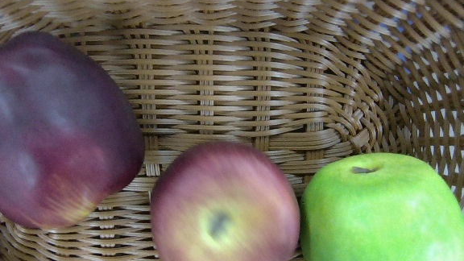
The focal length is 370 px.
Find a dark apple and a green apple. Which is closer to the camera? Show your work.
Dark apple: at (41, 130), depth ≈ 14.6 cm
Green apple: at (383, 230), depth ≈ 16.6 cm
Comparison: 14.6 < 16.6
Closer: dark apple
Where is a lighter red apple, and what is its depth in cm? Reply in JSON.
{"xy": [224, 219], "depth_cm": 16.3}
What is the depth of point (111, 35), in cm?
21.0
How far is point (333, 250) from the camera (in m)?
0.18
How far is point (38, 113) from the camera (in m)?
0.15
